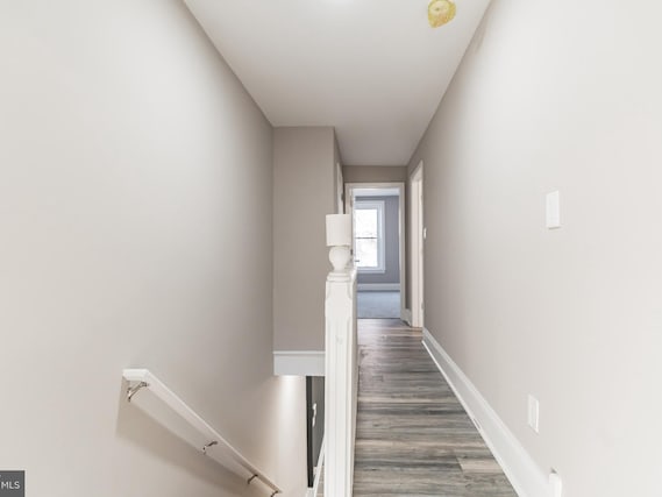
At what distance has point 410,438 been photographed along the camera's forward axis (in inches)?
89.9

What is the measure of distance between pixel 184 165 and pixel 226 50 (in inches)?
38.9

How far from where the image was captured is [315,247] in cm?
402

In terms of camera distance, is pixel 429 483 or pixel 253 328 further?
pixel 253 328

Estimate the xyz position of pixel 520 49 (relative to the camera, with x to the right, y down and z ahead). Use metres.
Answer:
(0.84, -0.89, 1.71)

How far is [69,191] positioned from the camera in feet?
3.87

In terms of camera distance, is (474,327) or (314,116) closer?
(474,327)

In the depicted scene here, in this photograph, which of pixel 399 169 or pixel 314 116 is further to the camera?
pixel 399 169

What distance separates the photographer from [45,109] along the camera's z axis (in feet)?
3.56

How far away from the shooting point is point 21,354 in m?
1.01

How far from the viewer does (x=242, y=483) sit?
2.85 meters

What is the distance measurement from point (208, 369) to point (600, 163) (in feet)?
7.35

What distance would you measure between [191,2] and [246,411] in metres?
2.90

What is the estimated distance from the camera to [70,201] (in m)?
1.18

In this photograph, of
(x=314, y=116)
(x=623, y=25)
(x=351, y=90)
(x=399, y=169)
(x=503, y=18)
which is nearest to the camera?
(x=623, y=25)

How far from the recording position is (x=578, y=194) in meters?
1.28

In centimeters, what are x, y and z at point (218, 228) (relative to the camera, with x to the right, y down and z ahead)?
(-78, -14, 256)

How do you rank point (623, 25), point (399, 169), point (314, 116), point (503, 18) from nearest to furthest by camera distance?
point (623, 25)
point (503, 18)
point (314, 116)
point (399, 169)

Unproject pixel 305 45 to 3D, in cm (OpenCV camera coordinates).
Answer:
(-17, -129, 240)

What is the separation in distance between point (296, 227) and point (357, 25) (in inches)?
87.4

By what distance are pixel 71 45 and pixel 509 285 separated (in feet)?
6.62

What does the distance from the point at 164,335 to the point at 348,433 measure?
98cm

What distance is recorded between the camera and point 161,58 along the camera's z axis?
5.81ft
